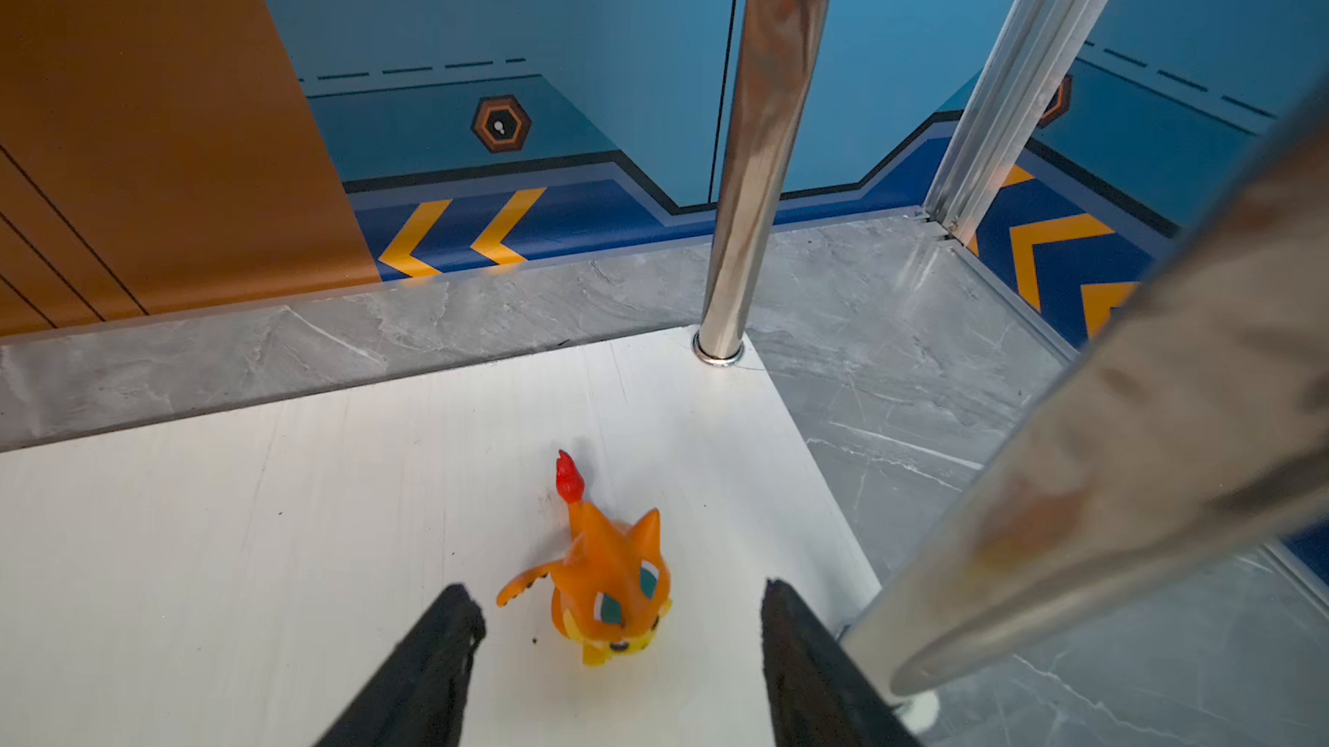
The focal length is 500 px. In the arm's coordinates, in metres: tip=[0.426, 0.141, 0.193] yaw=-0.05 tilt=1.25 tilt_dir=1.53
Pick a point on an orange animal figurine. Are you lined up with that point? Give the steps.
Orange animal figurine: at (609, 586)
Going straight down, the gripper lands at: (623, 721)
Error right in the picture ≈ -0.003 m
Error up in the picture ≈ 0.023 m
Picture right, in the arm's axes = (cos(yaw), sin(yaw)) = (cos(-0.05), sin(-0.05)) = (0.999, -0.050)
Picture up, in the arm's axes = (-sin(yaw), cos(yaw)) = (0.050, 0.999)
Move = error right × picture right + error up × picture up = -0.003 × (0.999, -0.050) + 0.023 × (0.050, 0.999) = (-0.002, 0.023) m
New position = tip + move = (0.426, 0.141) + (-0.002, 0.023) = (0.424, 0.164) m
Distance to move = √((-0.002)² + 0.023²) = 0.023 m
Lined up (within 0.02 m)? 0.023 ≥ 0.02, so no
